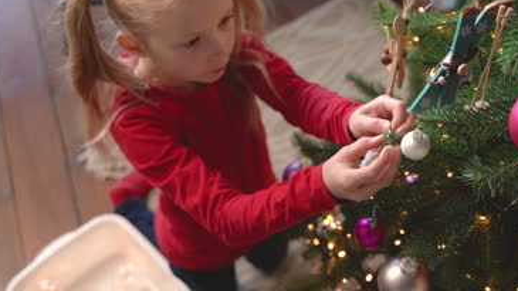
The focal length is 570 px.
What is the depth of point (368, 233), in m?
0.810
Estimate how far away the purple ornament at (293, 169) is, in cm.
126.1
